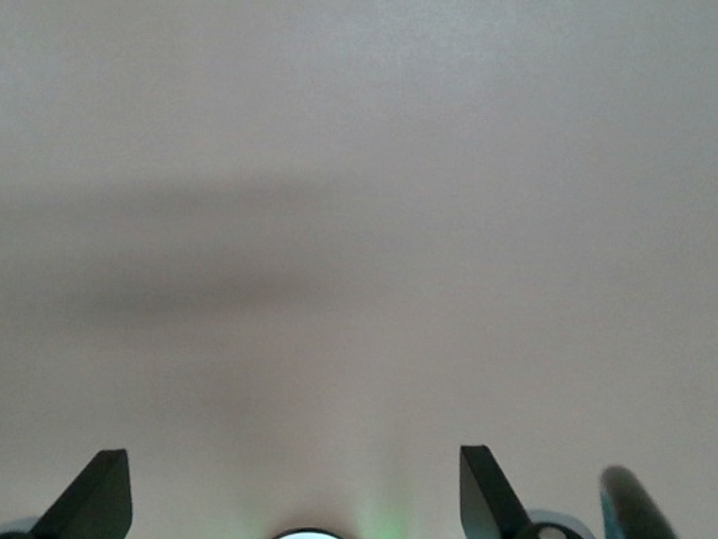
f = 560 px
1. Camera distance of the spot at pixel (456,238)?
[A] 265.1cm
[B] 61.1cm
[C] 552.2cm
[D] 127.3cm
[B]
2. distance the spot at pixel (456,238) and the spot at pixel (26,471)
[A] 59.6cm
[B] 85.4cm
[A]
3. Tell me the distance from the camera to the spot at pixel (31,16).
[A] 52.3cm
[B] 106.7cm
[C] 25.7cm
[D] 12.6cm
[A]
